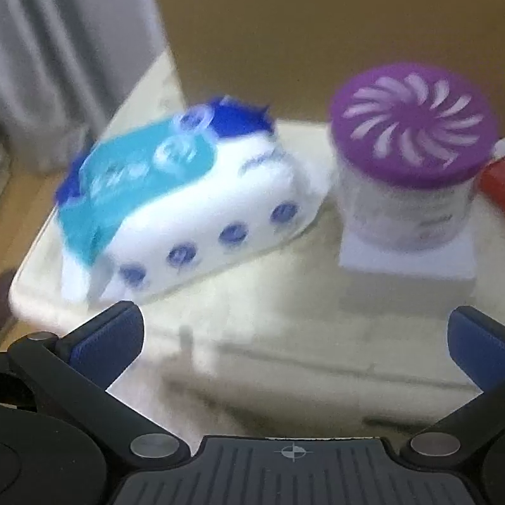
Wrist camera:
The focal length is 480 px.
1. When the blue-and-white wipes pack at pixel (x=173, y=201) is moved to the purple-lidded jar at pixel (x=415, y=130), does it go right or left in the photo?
right
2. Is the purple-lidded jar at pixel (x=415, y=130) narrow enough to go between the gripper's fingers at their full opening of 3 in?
yes
